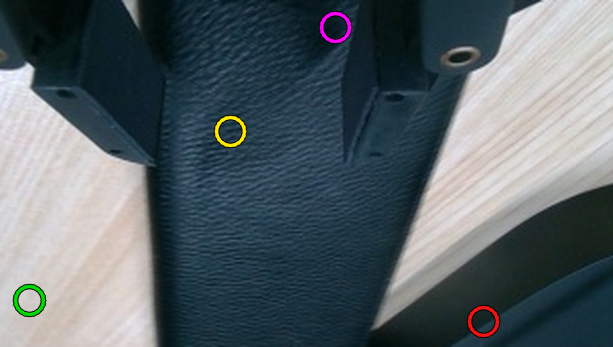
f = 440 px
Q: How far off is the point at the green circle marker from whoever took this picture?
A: 187 millimetres
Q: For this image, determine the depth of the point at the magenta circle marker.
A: 116 millimetres
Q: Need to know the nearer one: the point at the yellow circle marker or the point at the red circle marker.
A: The point at the yellow circle marker
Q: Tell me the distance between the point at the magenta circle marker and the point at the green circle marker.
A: 173 millimetres
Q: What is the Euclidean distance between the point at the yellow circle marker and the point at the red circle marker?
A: 130 millimetres
